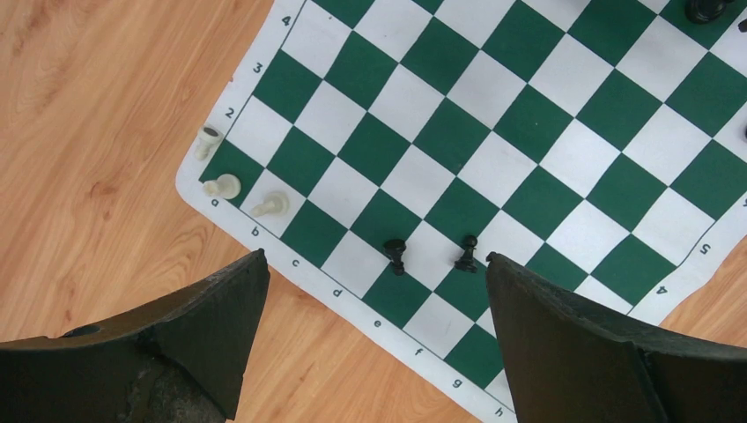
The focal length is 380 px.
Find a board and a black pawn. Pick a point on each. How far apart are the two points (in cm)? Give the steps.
Board: at (528, 123), depth: about 24.4 cm
Black pawn: at (395, 247), depth: about 25.5 cm
Gap in the image plane: about 11.7 cm
Depth gap = 25.5 - 24.4 = 1.1 cm
Distance = sqrt(gap in the image plane^2 + depth gap^2) = sqrt(11.7^2 + 1.1^2) = 11.8 cm
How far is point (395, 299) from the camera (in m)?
0.274
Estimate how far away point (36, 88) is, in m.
0.287
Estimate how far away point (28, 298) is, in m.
0.316
